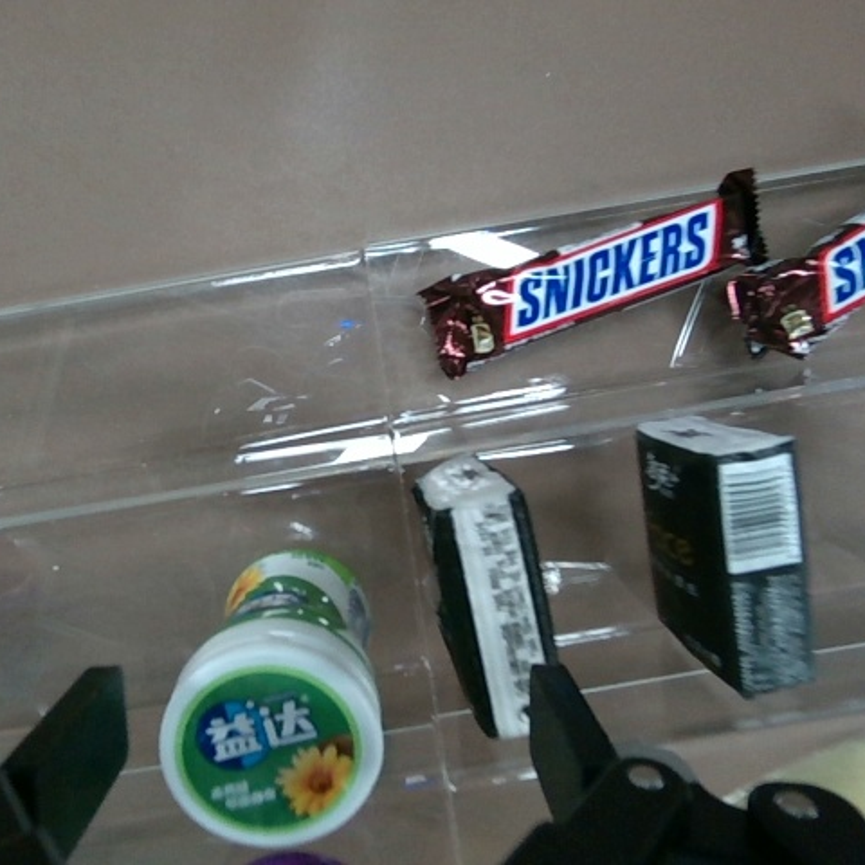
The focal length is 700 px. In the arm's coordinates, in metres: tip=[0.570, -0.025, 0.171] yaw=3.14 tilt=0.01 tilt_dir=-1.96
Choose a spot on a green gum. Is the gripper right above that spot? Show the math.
Green gum: at (273, 741)
Spot straight below the gripper: (338, 635)
Offset right in the picture ≈ -0.016 m
Offset up in the picture ≈ -0.023 m
Picture right, in the arm's axes = (cos(yaw), sin(yaw)) = (cos(3.14), sin(3.14)) = (-1.000, 0.002)
Picture up, in the arm's axes = (-sin(yaw), cos(yaw)) = (-0.002, -1.000)
Move = offset right × picture right + offset up × picture up = -0.016 × (-1.000, 0.002) + (-0.023) × (-0.002, -1.000) = (0.016, 0.023) m
New position = tip + move = (0.570, -0.025) + (0.016, 0.023) = (0.586, -0.002) m
Length of the move = √(0.016² + 0.023²) = 0.028 m
Lined up (within 0.02 m)? 0.028 ≥ 0.02, so no
